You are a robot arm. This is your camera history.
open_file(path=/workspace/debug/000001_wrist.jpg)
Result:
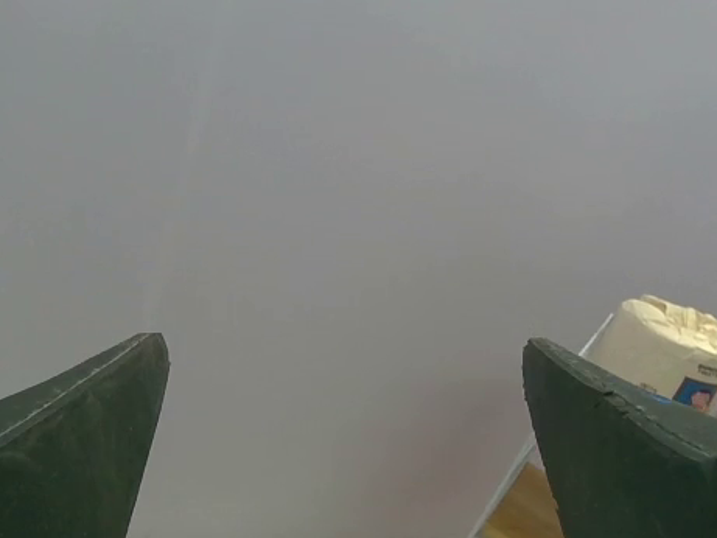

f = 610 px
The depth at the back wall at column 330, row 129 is 619 mm.
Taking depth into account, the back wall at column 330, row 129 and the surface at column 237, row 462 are 432 mm apart.
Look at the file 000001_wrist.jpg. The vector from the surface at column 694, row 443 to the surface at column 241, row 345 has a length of 641 mm.
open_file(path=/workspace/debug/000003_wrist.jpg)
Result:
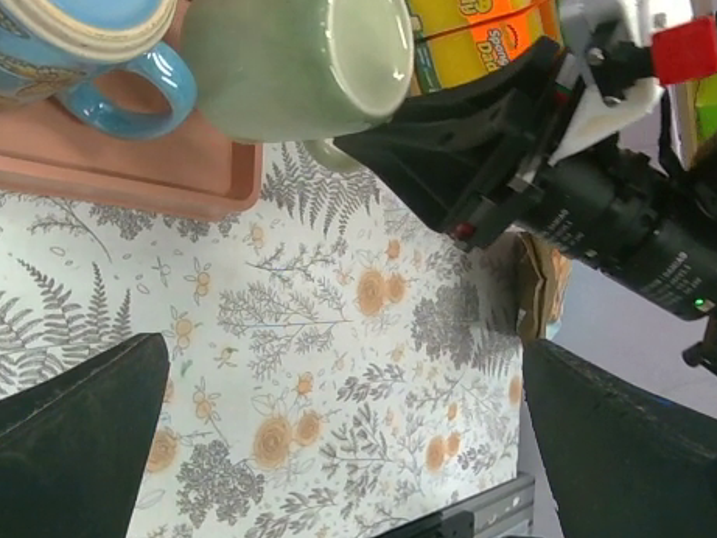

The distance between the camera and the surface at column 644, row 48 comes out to 204 mm.
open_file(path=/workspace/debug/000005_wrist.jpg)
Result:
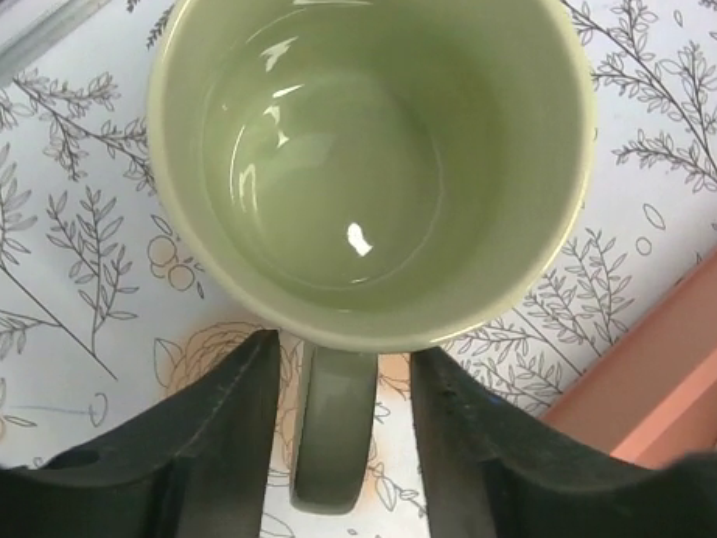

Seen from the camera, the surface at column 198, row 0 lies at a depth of 116 mm.
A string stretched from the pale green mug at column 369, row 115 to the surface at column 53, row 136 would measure 102 mm.
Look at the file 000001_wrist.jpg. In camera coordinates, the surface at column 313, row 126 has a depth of 611 mm.
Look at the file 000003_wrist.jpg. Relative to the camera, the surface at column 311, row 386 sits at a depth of 515 mm.
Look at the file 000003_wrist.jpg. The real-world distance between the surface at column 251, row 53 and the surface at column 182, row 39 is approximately 48 mm.
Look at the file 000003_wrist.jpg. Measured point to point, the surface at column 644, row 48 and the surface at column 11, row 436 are 211 mm apart.
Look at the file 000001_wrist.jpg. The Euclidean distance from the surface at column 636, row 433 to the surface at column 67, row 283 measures 604 mm.
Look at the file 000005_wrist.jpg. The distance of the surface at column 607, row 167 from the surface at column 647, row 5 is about 61 mm.
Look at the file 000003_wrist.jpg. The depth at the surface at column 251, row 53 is 280 mm.
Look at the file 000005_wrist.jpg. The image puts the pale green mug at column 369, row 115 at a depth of 179 mm.
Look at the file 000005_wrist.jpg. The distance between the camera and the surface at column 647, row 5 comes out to 220 mm.
